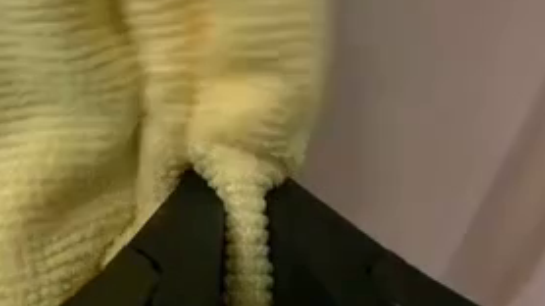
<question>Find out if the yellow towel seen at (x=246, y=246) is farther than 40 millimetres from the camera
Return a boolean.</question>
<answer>True</answer>
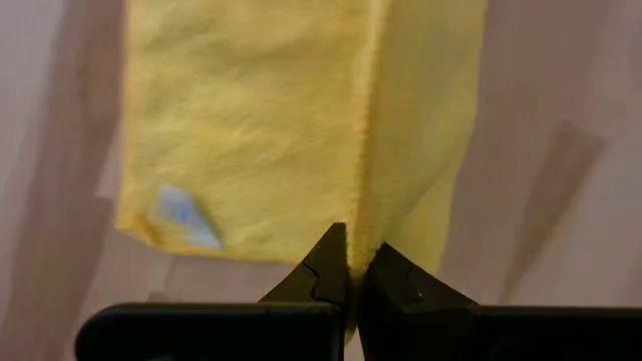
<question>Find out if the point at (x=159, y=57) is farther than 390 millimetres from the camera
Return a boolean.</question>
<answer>False</answer>
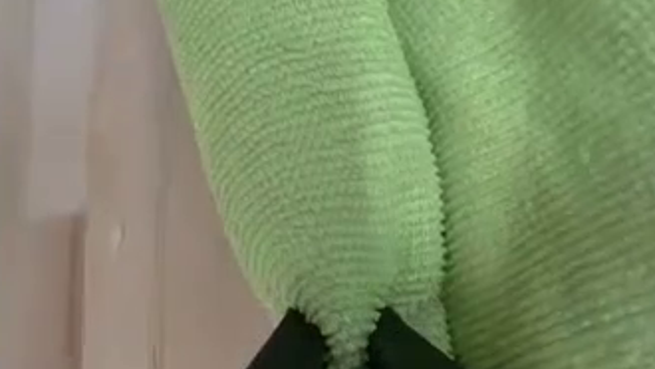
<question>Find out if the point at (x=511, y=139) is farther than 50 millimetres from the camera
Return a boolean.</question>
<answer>True</answer>
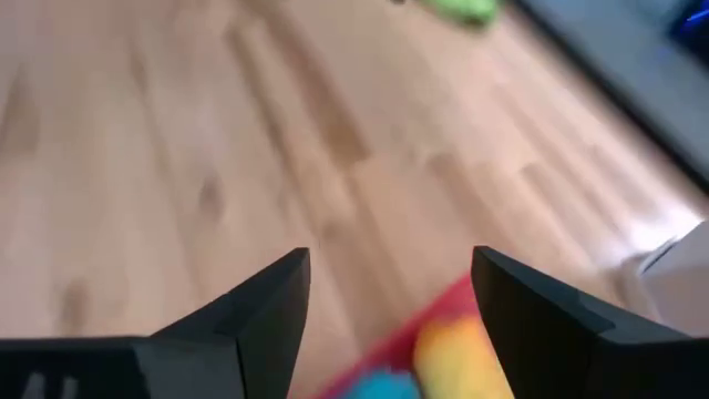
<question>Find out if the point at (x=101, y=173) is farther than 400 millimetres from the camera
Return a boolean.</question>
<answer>False</answer>
